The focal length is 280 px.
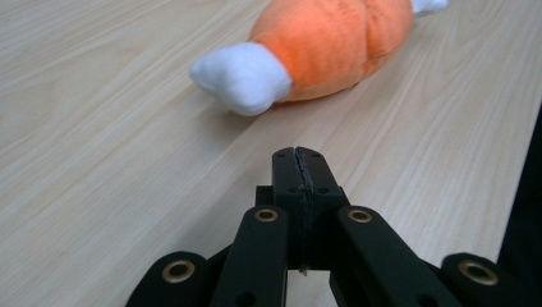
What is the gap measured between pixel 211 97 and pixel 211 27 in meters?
0.064

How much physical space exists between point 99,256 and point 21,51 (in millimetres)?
143

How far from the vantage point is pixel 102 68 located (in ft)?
0.569

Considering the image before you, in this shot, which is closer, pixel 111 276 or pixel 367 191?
pixel 111 276

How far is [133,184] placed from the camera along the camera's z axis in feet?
0.466

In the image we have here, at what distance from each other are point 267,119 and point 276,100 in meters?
0.031

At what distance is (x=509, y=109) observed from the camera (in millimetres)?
196

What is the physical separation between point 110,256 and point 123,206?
0.077 feet

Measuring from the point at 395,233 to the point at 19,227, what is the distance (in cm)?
15.9

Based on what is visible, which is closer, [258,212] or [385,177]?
[258,212]

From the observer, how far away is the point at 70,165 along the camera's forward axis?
5.62 inches

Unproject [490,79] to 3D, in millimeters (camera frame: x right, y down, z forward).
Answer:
(166, -56, 208)

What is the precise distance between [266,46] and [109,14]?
0.453 ft

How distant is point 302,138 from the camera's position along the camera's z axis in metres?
0.166

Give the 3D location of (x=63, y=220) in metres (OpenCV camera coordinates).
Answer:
(-0.098, 0.032, 0.130)

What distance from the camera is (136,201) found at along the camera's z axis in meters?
0.138

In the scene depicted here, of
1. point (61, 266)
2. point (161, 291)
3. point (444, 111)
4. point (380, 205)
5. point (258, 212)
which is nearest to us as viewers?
point (161, 291)

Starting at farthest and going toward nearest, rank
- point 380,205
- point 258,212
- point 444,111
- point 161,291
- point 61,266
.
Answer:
1. point 444,111
2. point 380,205
3. point 61,266
4. point 258,212
5. point 161,291

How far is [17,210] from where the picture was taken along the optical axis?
13.0cm

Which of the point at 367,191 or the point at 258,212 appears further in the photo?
the point at 367,191

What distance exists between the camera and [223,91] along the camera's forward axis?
12.6 centimetres

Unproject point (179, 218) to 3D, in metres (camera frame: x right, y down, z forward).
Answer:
(-0.045, 0.032, 0.137)

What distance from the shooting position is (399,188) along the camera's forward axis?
0.518 feet
